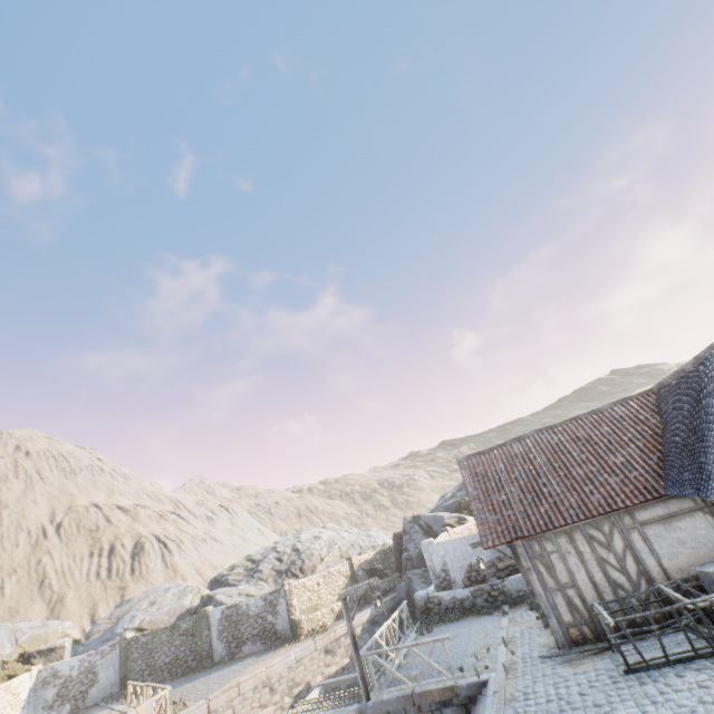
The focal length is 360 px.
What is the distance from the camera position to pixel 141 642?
24.6 metres

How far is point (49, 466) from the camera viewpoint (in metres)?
73.6

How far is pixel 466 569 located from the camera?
17.1 metres

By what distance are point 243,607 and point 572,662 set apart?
70.9 ft

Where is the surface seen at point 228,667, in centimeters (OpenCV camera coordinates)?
(-762, 1839, 2112)

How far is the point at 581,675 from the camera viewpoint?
8.68 metres

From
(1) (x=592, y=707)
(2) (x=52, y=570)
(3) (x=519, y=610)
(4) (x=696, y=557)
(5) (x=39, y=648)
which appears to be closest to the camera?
(1) (x=592, y=707)

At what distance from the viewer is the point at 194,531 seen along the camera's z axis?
6588 cm

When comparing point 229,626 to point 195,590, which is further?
point 195,590

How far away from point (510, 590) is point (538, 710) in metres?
8.45

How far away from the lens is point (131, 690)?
19.1 metres

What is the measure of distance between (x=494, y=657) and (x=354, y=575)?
18.6 meters

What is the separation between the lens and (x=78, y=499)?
66.9 meters

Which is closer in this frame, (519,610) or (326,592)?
(519,610)

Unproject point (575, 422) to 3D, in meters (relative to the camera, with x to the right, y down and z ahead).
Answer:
(8.55, 2.56, 14.00)

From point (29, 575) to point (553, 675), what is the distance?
210ft

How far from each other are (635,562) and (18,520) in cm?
7914

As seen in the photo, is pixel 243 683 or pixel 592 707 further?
pixel 243 683

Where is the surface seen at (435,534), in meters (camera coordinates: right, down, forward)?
(5.89, 13.32, 26.72)

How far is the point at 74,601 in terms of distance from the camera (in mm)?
43438

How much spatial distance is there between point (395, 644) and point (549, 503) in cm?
857

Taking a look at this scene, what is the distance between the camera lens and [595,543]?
1048 cm

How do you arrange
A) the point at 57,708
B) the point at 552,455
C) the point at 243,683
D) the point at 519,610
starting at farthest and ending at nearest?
1. the point at 57,708
2. the point at 243,683
3. the point at 519,610
4. the point at 552,455
